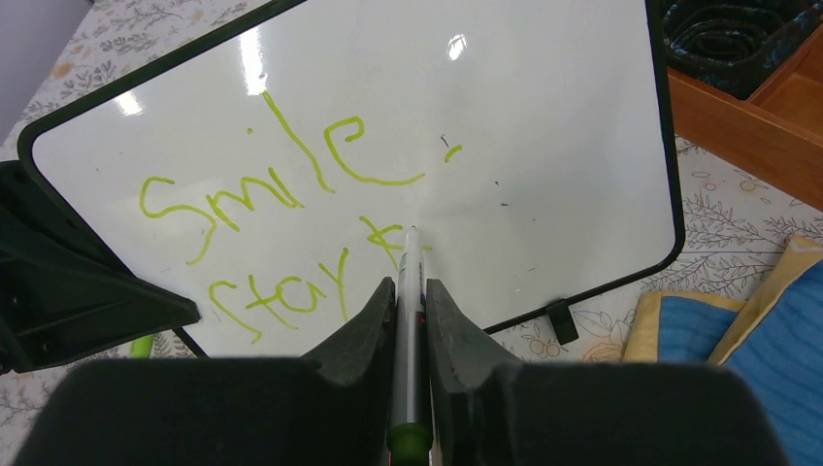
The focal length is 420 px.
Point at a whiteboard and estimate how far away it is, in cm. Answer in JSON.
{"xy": [452, 116], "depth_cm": 21.1}
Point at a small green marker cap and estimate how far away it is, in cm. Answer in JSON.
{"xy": [410, 439], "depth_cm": 7.9}
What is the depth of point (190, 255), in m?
0.236
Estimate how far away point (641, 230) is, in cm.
25.0
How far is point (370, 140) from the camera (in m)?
0.215
